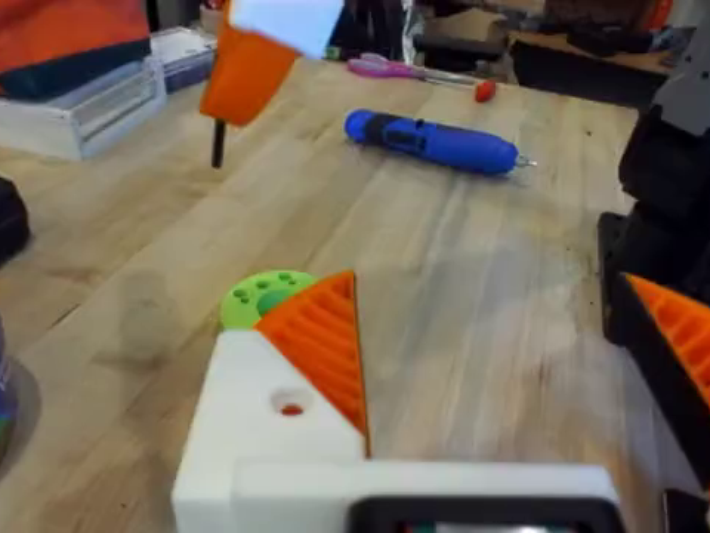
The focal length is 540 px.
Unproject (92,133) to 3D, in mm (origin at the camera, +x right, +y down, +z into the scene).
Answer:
(-283, -143, 585)

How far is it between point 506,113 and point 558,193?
0.785 feet

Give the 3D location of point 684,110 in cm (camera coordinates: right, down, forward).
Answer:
(22.5, -10.6, 36.6)

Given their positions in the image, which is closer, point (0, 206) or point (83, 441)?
point (83, 441)

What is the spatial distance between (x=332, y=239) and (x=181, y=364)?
0.189 metres

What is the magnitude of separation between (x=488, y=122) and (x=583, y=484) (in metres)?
0.723

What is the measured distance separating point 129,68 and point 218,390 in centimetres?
63.6

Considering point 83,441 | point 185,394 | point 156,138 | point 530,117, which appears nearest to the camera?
point 83,441

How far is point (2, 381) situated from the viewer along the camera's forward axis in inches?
10.98

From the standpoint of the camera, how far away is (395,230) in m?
0.519

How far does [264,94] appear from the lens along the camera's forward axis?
0.673ft

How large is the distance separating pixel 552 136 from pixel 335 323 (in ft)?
2.203

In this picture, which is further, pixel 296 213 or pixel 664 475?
pixel 296 213

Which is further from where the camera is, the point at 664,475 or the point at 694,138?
the point at 694,138

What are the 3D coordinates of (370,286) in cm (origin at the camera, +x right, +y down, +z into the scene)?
(1.3, 1.7, 44.7)

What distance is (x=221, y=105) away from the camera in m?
0.213

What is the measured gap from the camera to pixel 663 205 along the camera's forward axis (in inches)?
15.36

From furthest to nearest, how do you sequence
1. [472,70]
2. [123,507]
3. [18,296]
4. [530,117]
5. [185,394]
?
[472,70] > [530,117] > [18,296] > [185,394] > [123,507]

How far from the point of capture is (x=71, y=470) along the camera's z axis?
297mm

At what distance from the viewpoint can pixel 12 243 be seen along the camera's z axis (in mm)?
431

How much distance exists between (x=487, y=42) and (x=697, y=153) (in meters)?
1.169

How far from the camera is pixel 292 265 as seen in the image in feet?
1.509

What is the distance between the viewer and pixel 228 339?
0.153 m
